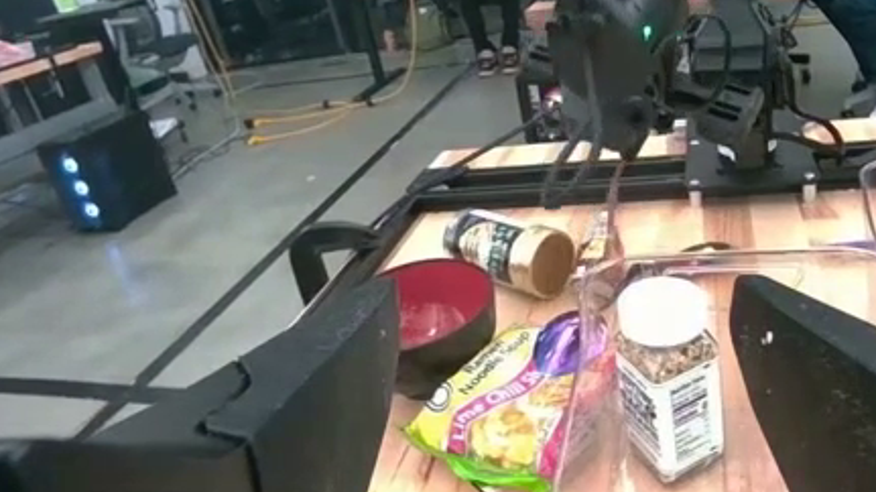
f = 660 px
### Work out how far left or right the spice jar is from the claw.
Right: 2.7 in.

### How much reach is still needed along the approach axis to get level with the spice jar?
About 7.3 in.

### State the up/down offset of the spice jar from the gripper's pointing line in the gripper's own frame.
Down: 5.8 in.

